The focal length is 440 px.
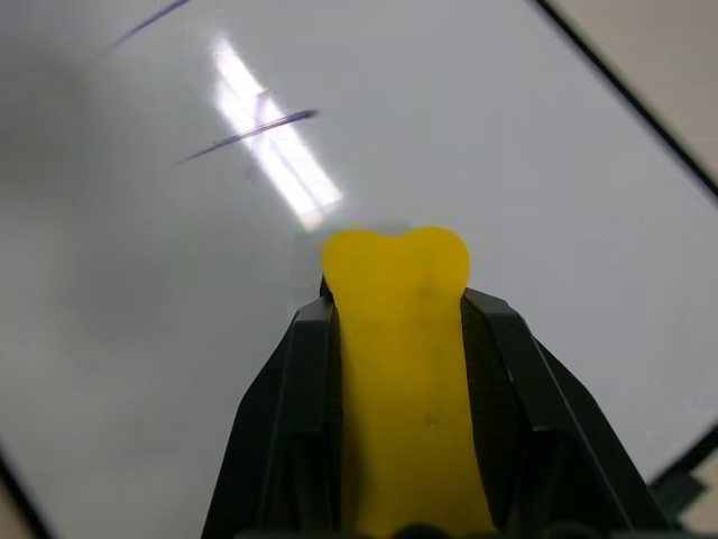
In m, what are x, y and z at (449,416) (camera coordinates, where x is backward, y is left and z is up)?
(-0.083, -0.018, -0.027)

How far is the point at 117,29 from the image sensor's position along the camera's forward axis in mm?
142

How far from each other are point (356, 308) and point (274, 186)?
6.4 centimetres

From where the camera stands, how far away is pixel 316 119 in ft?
0.466

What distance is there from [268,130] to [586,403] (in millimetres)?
116

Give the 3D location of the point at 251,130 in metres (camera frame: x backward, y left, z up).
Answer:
(-0.140, 0.032, 0.044)

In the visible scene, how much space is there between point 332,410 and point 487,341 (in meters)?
0.029

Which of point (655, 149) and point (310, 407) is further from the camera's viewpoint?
point (655, 149)

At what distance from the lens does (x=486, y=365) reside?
7.5 centimetres

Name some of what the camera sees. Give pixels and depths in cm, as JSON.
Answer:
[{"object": "yellow eraser", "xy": [397, 370], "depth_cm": 8.6}]

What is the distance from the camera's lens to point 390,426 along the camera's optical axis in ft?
0.268

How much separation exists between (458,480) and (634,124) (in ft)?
0.418

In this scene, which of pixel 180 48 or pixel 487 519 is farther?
pixel 180 48

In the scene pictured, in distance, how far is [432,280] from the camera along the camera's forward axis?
0.308 ft

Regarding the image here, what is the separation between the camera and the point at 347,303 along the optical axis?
91 millimetres

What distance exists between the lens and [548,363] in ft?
0.231

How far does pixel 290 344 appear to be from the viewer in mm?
75
